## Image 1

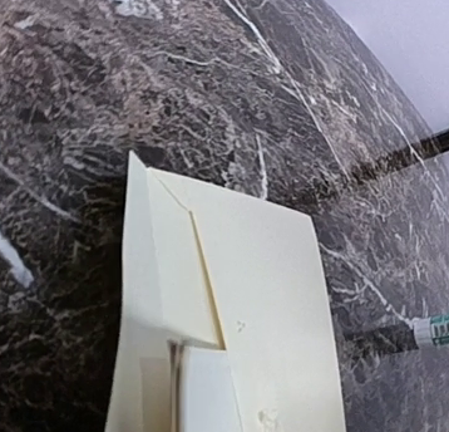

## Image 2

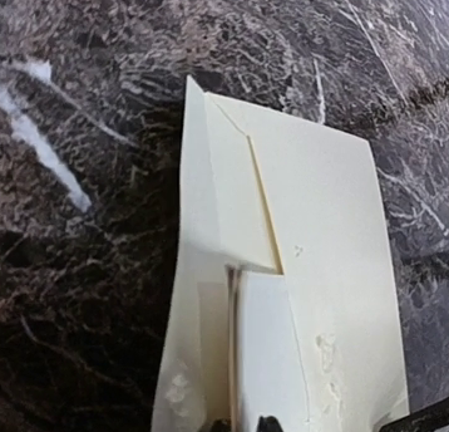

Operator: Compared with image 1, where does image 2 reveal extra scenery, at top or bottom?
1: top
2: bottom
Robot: 2
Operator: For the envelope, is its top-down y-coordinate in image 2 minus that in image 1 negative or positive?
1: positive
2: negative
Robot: 2
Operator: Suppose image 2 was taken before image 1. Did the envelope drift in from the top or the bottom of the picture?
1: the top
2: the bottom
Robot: 1
